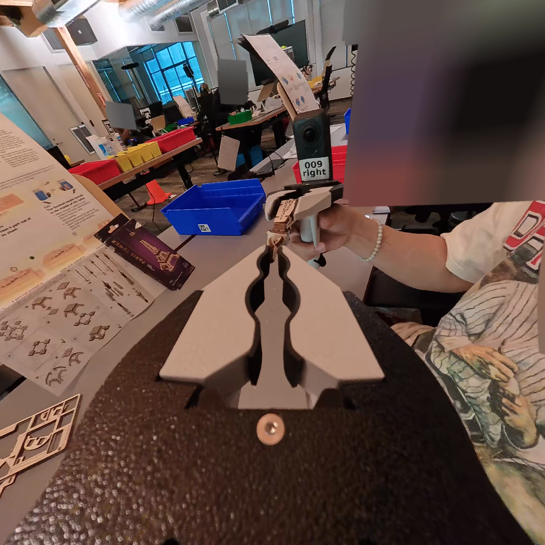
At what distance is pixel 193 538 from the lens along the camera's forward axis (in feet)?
0.121

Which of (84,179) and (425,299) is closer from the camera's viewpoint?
(425,299)

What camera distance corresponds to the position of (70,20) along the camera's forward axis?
13.339 ft

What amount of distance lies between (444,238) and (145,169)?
2.182 metres

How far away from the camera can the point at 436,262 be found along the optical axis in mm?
384

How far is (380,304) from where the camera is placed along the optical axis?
0.467 metres

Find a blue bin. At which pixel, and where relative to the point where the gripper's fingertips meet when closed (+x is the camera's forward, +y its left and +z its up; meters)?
[215, 209], offset (0.519, 0.168, 0.170)

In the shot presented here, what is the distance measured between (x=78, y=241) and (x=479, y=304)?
0.730 metres

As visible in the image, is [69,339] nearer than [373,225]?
No

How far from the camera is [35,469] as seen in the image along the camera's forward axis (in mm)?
337

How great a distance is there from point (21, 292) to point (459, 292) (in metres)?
0.828

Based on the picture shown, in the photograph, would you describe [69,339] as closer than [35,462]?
No

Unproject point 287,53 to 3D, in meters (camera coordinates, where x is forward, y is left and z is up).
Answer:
(1.951, -0.125, 1.871)

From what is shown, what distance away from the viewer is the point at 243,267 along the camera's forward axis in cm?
11.2

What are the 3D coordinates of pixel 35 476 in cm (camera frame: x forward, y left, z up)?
(33.0, 34.2, -29.4)

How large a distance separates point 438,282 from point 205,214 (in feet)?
2.008

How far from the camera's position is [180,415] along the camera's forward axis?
54mm

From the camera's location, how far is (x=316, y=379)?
0.220 feet
